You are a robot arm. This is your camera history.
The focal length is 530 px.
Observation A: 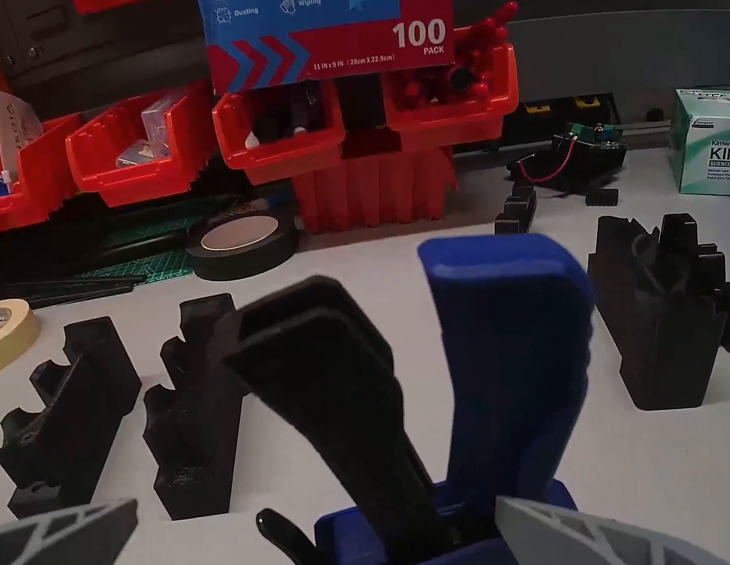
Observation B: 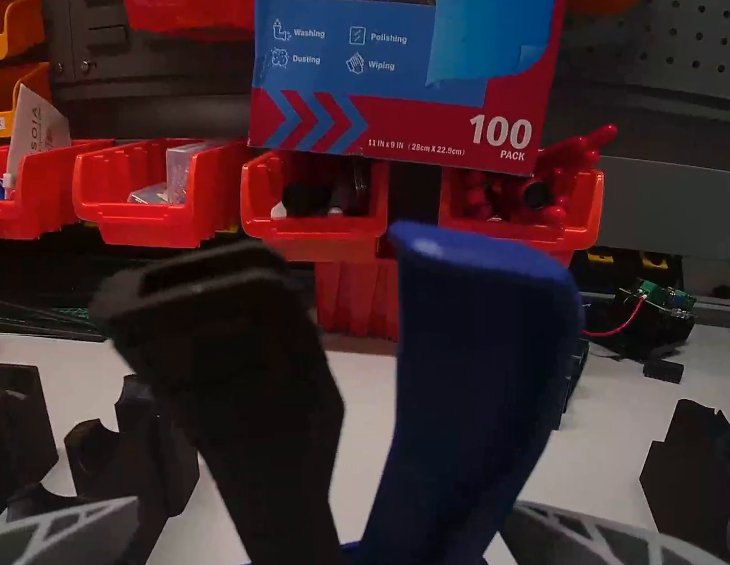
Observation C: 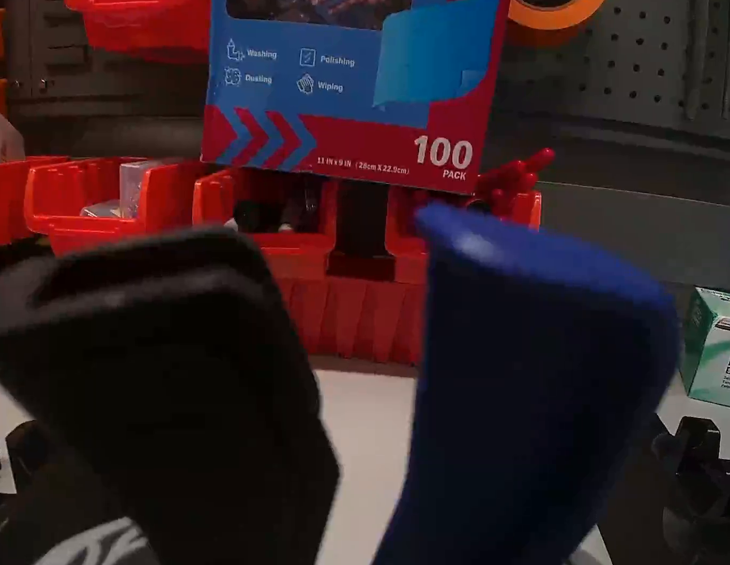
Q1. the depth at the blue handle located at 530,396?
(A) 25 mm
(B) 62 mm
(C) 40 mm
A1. B

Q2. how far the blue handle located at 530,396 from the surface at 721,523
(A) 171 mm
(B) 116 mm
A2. A

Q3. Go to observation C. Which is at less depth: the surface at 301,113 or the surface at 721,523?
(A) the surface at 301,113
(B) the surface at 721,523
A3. B

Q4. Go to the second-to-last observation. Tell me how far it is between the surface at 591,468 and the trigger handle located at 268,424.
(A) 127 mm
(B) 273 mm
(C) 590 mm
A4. B

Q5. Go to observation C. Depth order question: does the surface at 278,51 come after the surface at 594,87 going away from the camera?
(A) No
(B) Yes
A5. A

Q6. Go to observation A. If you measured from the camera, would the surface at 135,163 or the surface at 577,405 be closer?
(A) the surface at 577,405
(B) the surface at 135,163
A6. A

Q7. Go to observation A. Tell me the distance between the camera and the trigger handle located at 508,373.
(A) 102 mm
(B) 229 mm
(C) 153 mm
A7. A

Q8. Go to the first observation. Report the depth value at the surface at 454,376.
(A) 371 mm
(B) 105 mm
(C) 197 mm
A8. B

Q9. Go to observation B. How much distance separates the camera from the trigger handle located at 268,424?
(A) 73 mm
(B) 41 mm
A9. A

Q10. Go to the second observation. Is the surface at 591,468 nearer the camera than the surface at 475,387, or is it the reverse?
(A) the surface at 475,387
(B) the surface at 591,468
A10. A

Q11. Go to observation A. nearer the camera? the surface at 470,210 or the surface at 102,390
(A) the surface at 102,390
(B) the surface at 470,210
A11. A

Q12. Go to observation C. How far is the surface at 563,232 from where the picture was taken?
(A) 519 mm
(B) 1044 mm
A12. A

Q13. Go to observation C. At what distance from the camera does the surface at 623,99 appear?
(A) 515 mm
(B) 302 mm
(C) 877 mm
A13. A

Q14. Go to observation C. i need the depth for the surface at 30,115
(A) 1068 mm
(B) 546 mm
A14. B

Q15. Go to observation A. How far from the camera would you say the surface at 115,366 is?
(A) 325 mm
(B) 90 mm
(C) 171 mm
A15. A

